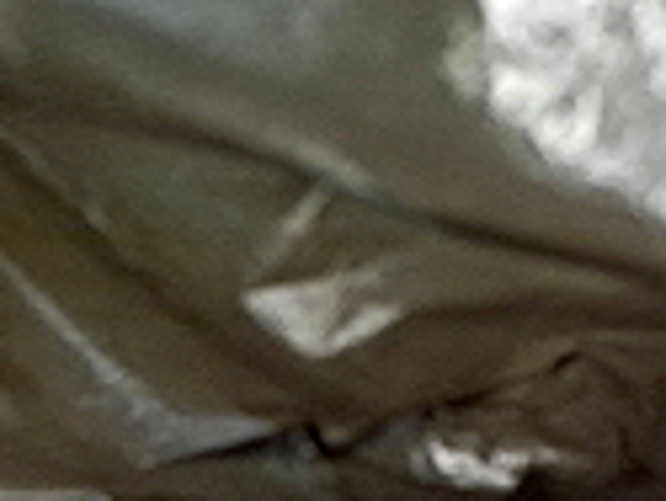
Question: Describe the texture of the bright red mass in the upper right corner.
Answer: It's white, not red, and looks bumpy.

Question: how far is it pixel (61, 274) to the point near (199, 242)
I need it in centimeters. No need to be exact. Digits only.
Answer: 4

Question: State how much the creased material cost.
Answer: Can't tell from the photo.

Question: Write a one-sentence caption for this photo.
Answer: A blurry close-up of creased, brownish, shiny material with a bumpy white mass in the upper right corner.

